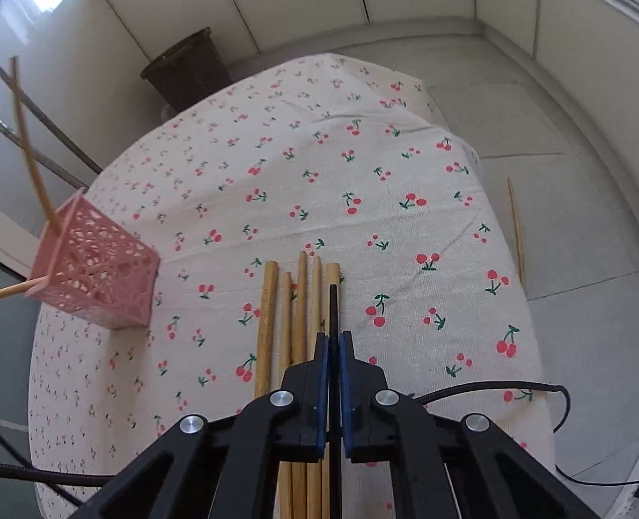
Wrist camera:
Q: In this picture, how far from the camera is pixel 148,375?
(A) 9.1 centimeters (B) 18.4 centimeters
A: B
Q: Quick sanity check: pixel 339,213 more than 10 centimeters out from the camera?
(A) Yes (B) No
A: A
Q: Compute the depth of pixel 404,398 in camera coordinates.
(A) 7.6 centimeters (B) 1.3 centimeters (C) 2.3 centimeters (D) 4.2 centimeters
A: A
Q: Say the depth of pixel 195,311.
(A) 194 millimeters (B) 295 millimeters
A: A
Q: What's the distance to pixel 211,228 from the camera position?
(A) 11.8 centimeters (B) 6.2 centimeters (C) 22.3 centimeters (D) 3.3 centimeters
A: C
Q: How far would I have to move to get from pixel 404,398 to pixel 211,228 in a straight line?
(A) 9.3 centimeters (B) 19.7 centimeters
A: B
